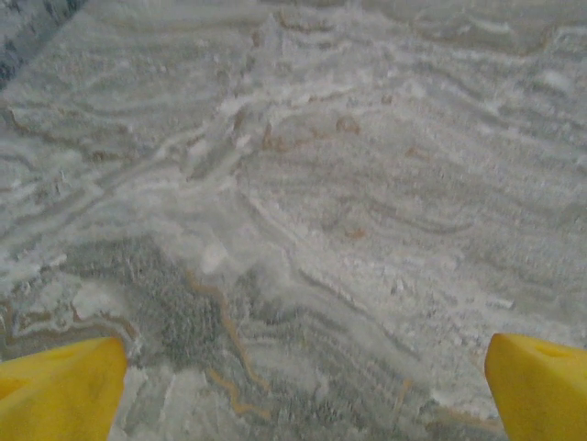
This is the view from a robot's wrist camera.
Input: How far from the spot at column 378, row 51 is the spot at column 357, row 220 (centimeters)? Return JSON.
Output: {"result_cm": 14.5}
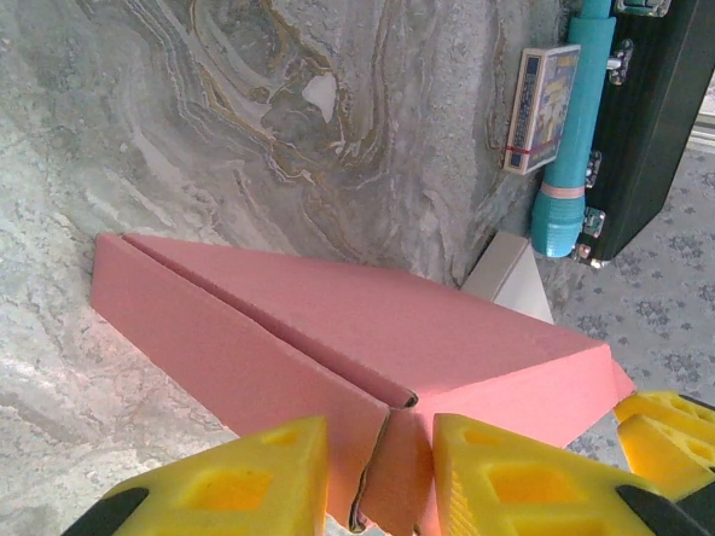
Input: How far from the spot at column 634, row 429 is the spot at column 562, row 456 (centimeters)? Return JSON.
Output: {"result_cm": 19.1}
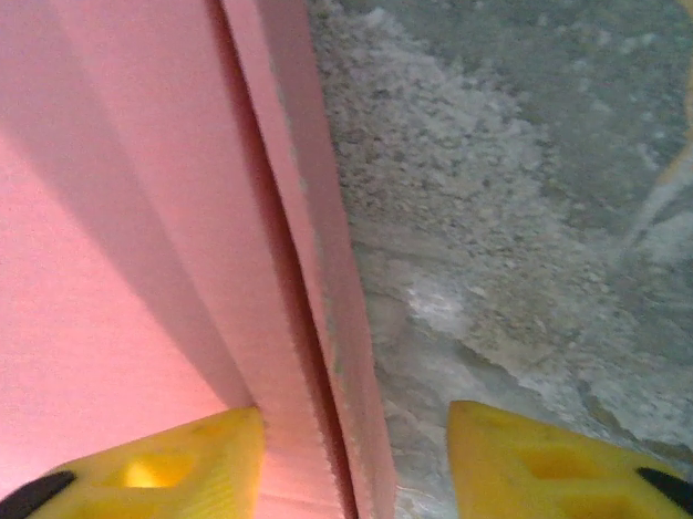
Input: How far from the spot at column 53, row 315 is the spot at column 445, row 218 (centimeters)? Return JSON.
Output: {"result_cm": 9.1}
